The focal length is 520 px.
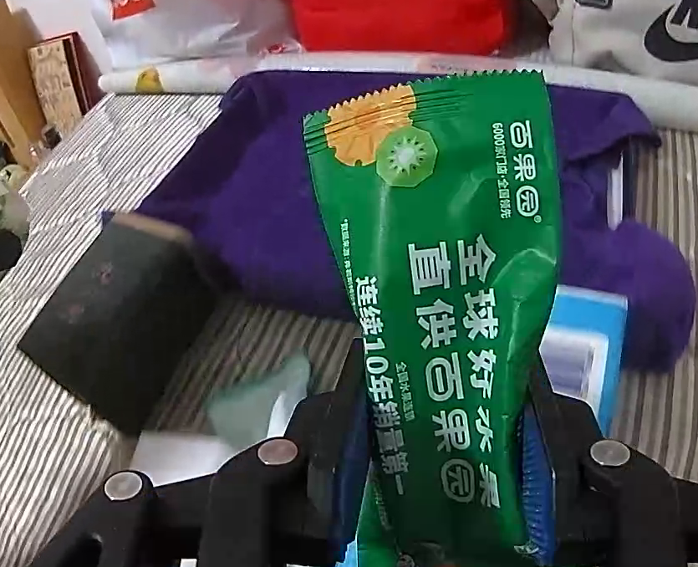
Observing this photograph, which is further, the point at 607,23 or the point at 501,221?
the point at 607,23

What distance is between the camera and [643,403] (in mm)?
235

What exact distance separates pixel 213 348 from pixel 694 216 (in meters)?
0.34

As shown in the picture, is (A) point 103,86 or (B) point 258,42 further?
(A) point 103,86

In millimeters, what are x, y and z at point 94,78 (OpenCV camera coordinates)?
(-512, -372, 858)

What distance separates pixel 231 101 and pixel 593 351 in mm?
370

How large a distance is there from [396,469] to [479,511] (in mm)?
19

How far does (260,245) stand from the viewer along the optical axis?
33.2 cm

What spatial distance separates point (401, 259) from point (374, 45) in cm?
45.9

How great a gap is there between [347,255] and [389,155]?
20mm

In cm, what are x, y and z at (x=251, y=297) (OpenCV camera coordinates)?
(-6.4, 1.0, 33.4)

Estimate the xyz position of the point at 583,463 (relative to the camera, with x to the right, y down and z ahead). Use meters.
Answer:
(0.036, 0.030, 0.072)

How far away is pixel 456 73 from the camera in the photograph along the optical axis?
36.6cm

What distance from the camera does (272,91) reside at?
444 mm

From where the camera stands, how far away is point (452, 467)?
0.10 m

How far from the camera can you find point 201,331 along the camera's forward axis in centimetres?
32.9

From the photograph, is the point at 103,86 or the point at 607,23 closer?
the point at 607,23

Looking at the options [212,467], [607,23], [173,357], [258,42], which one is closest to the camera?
[212,467]

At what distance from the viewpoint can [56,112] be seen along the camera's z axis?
0.88m

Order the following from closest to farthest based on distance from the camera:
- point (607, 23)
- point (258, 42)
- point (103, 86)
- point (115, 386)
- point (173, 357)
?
point (115, 386), point (173, 357), point (607, 23), point (258, 42), point (103, 86)

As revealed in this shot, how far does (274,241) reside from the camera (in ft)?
1.12

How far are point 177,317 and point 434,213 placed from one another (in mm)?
250

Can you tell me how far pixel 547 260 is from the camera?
0.290 feet
